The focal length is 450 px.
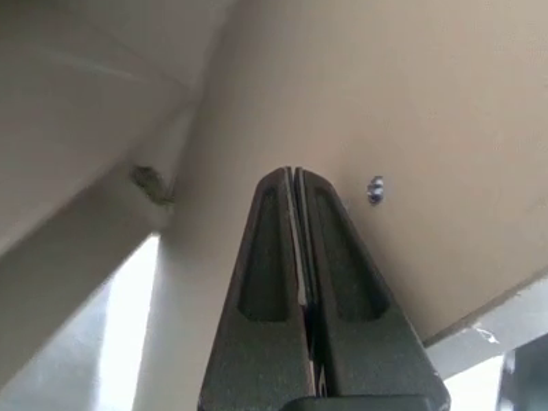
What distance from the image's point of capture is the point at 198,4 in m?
0.403

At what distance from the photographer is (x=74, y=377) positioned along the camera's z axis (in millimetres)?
687

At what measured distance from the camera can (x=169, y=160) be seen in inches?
21.91

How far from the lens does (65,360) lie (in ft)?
2.253

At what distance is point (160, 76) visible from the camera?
1.499 feet

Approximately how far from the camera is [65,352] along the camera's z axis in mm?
687
